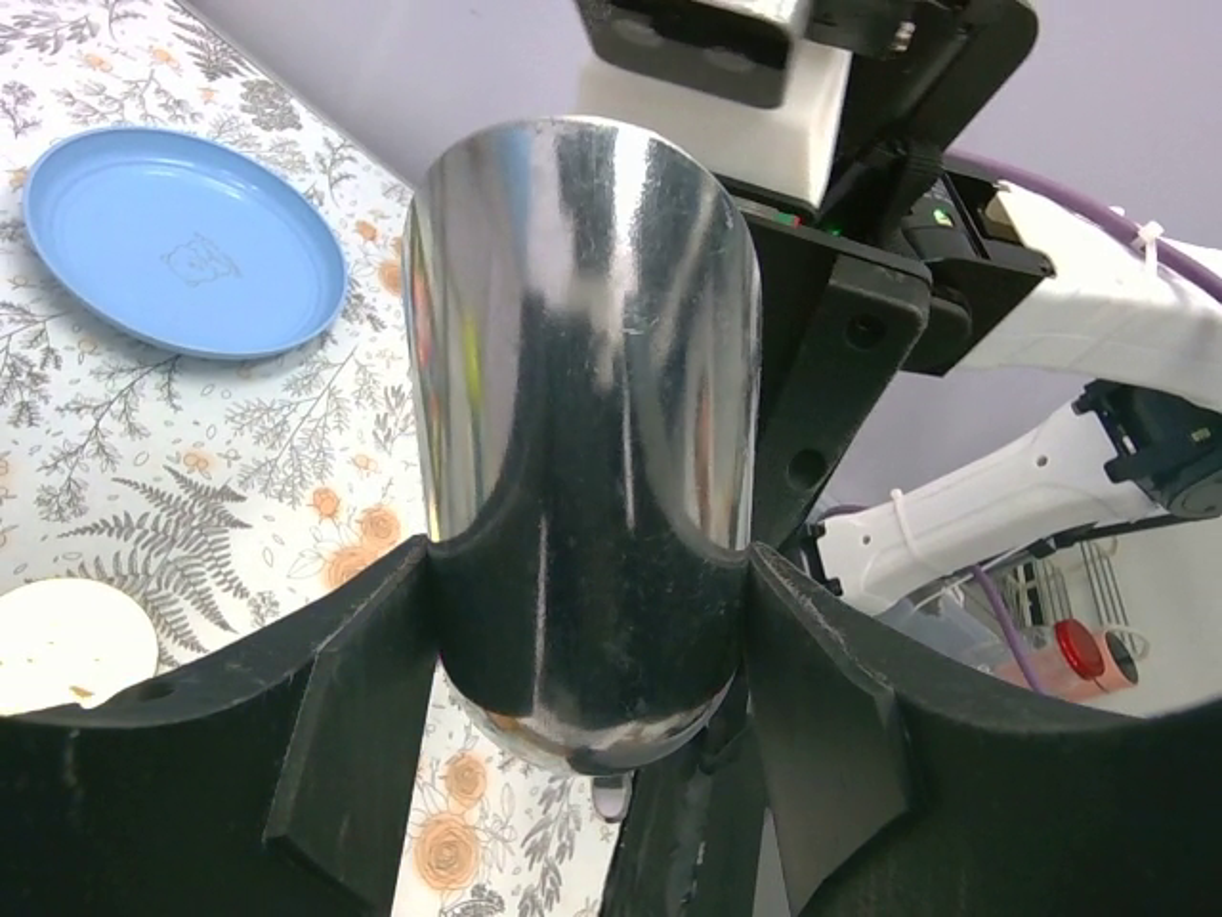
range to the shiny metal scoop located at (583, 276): 10.7 cm
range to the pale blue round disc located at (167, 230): 51.9 cm
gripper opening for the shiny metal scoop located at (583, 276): 5.6 cm
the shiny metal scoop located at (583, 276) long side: 10.3 cm
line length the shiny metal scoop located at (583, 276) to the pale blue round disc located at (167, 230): 52.7 cm
